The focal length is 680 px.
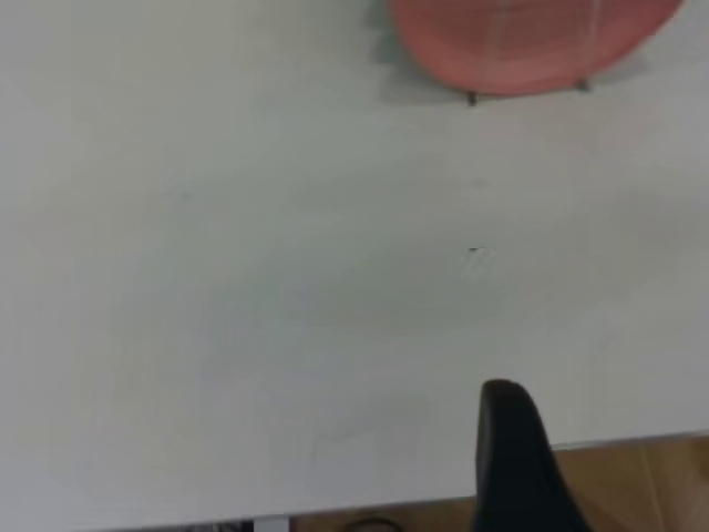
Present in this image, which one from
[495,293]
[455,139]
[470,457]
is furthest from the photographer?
[455,139]

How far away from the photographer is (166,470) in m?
0.41

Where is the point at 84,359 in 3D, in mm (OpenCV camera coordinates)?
(-182, 56, 448)

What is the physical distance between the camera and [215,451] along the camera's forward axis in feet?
1.37

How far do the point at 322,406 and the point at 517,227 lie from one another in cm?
17.9

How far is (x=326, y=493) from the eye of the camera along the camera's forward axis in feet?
1.32

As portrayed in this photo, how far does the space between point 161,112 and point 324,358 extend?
0.24m

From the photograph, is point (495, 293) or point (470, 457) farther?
point (495, 293)

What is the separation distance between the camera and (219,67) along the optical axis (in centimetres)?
54.0

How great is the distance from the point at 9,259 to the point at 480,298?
329 mm

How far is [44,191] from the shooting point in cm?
50.4

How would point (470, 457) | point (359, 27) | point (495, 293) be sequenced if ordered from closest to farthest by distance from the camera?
point (470, 457) < point (495, 293) < point (359, 27)

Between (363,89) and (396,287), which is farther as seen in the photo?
(363,89)

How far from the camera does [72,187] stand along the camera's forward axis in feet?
1.65

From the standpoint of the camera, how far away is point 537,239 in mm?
459

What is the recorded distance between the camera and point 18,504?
0.41 m

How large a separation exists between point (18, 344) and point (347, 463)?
0.771 ft

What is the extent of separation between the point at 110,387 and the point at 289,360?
116 mm

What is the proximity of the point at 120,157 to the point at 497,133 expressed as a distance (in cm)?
28.1

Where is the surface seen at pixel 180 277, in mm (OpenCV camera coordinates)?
(-125, 3, 467)

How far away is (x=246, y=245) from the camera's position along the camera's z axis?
474 millimetres

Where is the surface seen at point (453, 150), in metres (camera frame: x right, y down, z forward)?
(0.066, -0.090, 0.494)

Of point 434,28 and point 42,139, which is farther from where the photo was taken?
point 42,139
